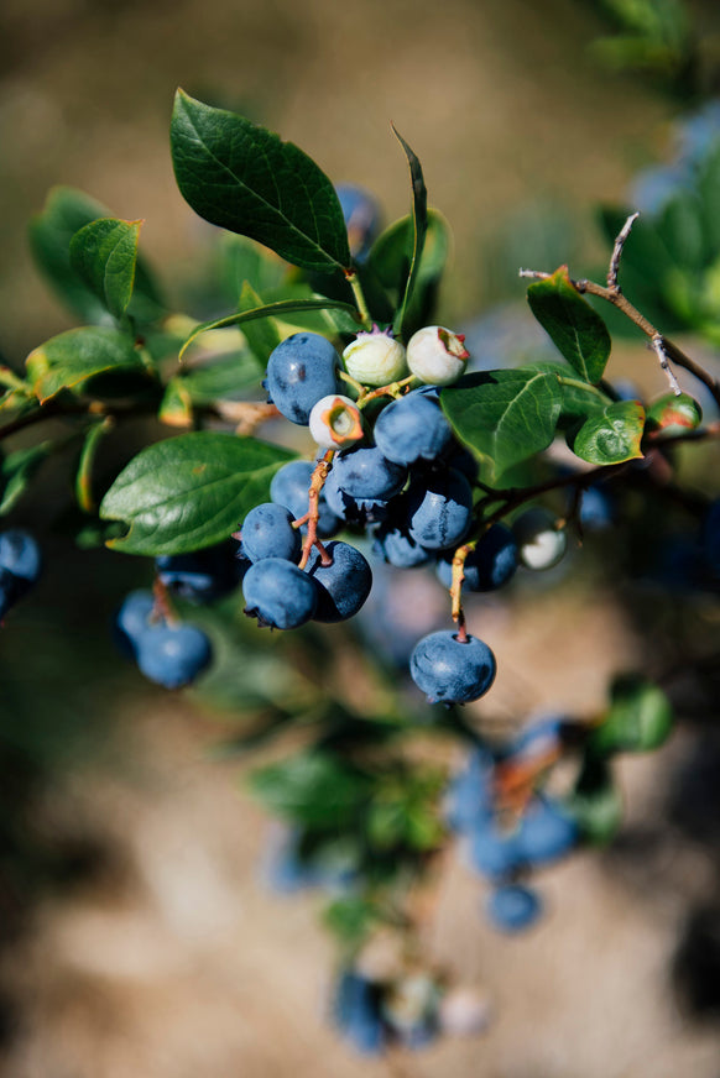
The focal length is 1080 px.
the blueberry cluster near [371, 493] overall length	6 cm
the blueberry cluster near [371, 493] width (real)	4 cm
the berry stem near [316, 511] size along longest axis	2 cm
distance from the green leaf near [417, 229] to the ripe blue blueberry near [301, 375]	3 cm
